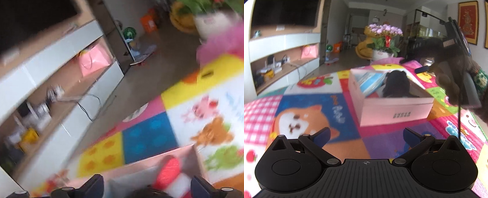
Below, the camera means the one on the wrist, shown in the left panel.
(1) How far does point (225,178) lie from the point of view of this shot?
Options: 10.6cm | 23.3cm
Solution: 23.3cm
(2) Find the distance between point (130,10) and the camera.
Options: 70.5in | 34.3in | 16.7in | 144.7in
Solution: 144.7in
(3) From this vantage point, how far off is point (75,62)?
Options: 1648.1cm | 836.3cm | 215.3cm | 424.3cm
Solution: 215.3cm
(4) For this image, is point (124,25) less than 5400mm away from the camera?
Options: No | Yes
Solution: Yes
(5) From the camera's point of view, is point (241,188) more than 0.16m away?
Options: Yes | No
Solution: Yes
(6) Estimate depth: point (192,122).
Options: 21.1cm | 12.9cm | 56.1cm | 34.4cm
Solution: 34.4cm
